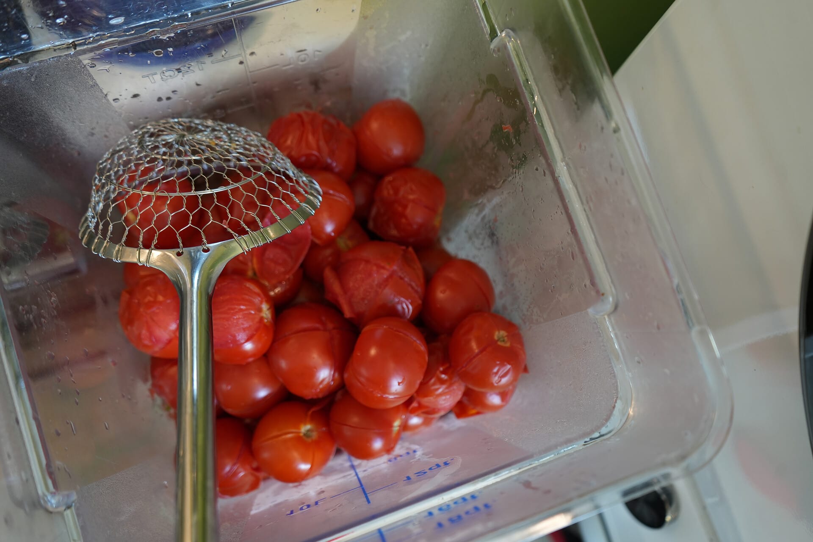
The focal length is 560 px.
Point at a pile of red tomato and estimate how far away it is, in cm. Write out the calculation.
Pixel: (340, 314)
Edges: (219, 490), (441, 181)
Apparent size = √((441 - 219)² + (490 - 181)²) = 380 px
Real size ≈ 21.8 cm
Distance = focal length · real size / apparent size = 560 · 21.8 / 380 = 32.1 cm
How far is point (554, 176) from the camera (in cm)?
28.5
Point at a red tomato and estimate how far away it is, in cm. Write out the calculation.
Pixel: (376, 282)
Edges: (324, 283), (423, 281)
Apparent size = √((423 - 324)² + (283 - 281)²) = 99 px
Real size ≈ 5.8 cm
Distance = focal length · real size / apparent size = 560 · 5.8 / 99 = 32.8 cm
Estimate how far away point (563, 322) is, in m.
0.302
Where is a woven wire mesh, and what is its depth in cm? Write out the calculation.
Pixel: (193, 189)
Edges: (90, 198), (313, 180)
Apparent size = √((313 - 90)² + (198 - 180)²) = 224 px
Real size ≈ 11.9 cm
Distance = focal length · real size / apparent size = 560 · 11.9 / 224 = 29.8 cm
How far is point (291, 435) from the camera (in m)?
0.305
